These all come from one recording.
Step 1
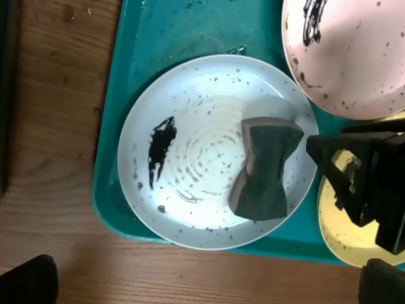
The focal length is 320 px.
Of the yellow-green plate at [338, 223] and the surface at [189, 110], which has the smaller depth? the surface at [189, 110]
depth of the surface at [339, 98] 31 centimeters
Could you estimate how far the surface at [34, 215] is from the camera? 30 centimeters
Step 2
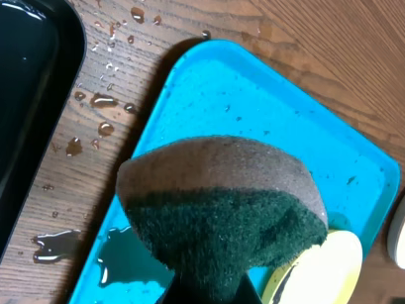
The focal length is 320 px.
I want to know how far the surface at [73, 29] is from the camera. 18 centimeters
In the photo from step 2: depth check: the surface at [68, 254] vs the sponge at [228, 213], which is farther the surface at [68, 254]
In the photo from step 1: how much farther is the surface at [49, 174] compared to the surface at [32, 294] 21 centimeters
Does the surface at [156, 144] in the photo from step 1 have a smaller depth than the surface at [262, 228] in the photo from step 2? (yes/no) no
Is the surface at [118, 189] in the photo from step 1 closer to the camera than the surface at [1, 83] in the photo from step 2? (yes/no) no
